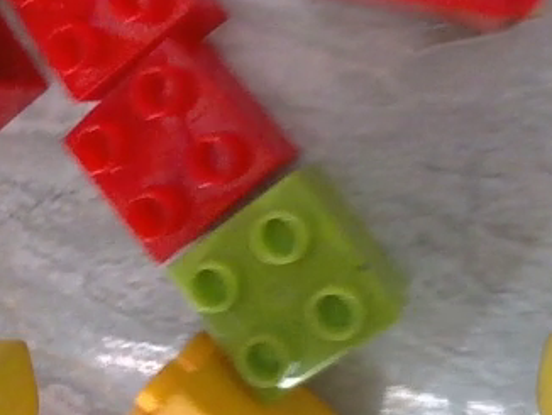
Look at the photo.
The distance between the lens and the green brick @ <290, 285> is 12 cm.
